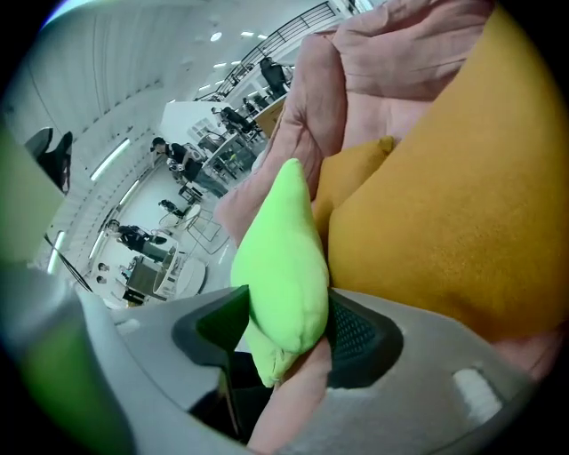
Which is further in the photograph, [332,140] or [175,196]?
[175,196]

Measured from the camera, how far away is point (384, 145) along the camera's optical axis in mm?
212

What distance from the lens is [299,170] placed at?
0.183 m

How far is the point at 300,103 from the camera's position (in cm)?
30.1

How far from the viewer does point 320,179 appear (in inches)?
13.69

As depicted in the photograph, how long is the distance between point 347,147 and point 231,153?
125.52 inches

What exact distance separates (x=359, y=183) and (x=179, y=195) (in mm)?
5086

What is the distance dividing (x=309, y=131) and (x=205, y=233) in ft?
7.959

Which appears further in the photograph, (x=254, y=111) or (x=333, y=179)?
(x=254, y=111)

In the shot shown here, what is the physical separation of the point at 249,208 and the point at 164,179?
16.416 feet

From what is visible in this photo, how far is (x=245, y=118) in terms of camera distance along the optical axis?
2.863 metres

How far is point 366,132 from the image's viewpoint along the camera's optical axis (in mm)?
256

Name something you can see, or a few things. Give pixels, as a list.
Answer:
- green pillow (284,259)

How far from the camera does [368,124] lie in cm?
24.5

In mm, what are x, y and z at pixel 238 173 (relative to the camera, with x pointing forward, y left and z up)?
(3227, 1187, 1280)

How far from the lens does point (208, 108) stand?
3.505 meters

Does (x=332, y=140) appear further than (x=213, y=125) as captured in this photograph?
No

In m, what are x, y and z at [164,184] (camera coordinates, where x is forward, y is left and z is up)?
(3.378, 3.869, 1.262)
